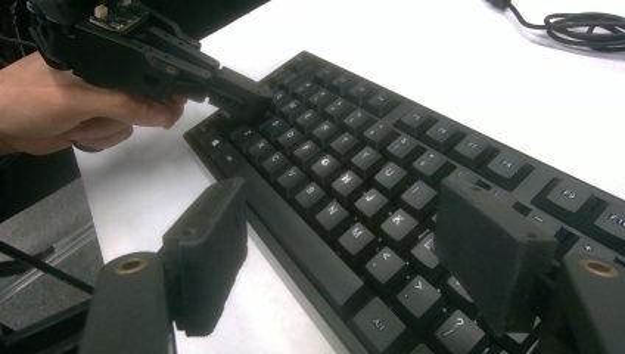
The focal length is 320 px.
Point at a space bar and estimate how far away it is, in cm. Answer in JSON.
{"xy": [339, 285], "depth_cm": 14.4}
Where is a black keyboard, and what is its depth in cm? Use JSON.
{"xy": [350, 154], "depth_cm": 19.1}
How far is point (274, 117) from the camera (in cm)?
22.9
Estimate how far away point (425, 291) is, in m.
0.132
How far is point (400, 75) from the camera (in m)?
0.257
